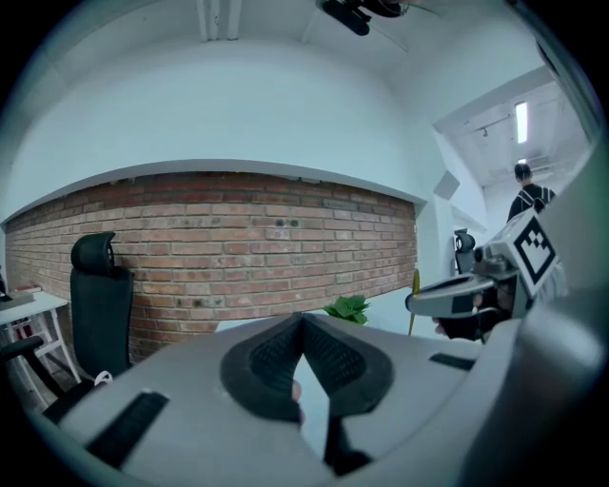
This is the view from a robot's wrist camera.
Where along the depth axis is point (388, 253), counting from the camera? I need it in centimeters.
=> 89.8cm.
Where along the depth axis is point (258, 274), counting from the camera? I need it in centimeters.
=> 61.2cm.
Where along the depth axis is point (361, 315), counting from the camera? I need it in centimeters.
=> 37.1cm.
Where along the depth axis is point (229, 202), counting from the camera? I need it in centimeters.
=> 58.5cm.
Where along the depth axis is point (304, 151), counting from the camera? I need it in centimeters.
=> 56.9cm.
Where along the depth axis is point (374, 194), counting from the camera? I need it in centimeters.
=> 88.3cm.
